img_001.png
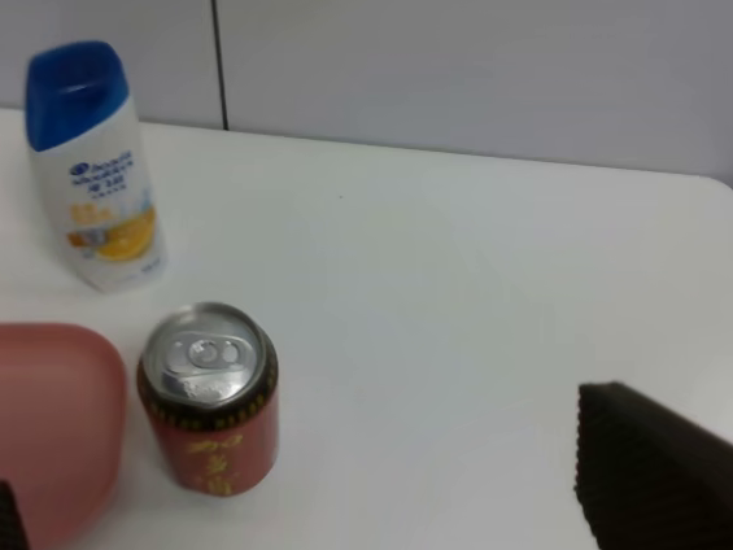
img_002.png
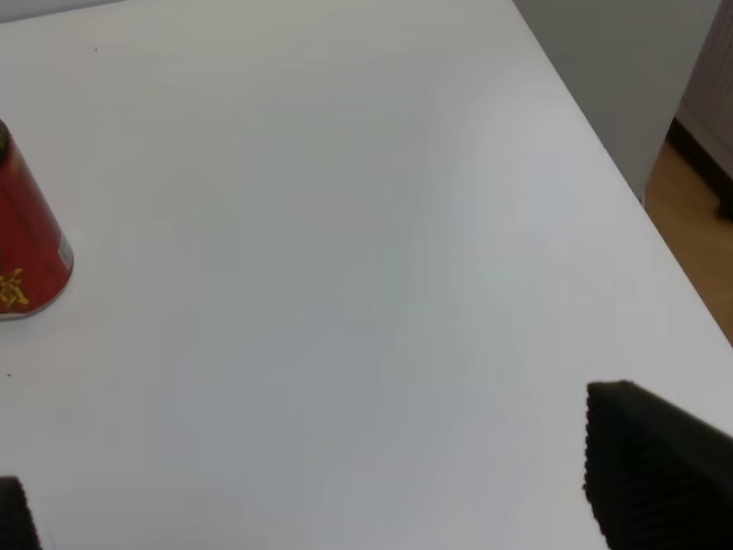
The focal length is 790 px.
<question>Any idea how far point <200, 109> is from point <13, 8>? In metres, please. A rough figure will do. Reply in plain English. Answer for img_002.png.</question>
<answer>Straight line: 0.19 m.</answer>
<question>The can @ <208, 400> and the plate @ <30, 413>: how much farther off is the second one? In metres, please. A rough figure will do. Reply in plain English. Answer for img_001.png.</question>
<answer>Close to 0.11 m.</answer>
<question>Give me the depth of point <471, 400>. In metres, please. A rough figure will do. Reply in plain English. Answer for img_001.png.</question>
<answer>The depth is 0.48 m.</answer>
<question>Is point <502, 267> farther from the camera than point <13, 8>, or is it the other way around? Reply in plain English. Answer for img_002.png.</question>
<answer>Point <13, 8> is further.</answer>
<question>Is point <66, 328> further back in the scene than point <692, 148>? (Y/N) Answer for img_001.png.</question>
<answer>N</answer>
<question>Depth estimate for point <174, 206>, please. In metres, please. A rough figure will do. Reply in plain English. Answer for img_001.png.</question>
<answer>Close to 0.54 m.</answer>
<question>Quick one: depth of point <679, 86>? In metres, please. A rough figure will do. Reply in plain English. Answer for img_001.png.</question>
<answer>Somewhere near 0.56 m.</answer>
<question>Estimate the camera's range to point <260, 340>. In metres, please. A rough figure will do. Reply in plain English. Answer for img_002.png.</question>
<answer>0.39 m.</answer>
